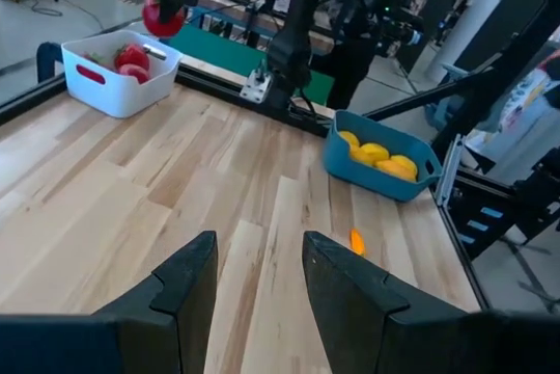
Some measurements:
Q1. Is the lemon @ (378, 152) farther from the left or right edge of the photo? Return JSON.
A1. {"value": "left"}

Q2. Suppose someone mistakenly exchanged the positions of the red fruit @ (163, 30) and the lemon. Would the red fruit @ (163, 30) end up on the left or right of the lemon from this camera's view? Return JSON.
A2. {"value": "right"}

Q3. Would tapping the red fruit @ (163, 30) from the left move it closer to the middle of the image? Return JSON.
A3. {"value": "yes"}

